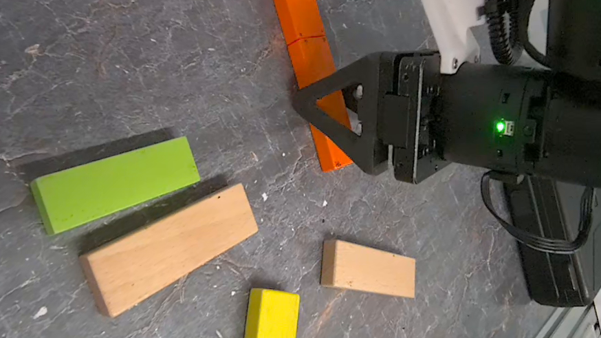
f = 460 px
Of the yellow block at <274, 307> and the green block at <85, 193>, the shallower in depth is the green block.
Along its longest axis, the green block at <85, 193> measures 7.5 cm.
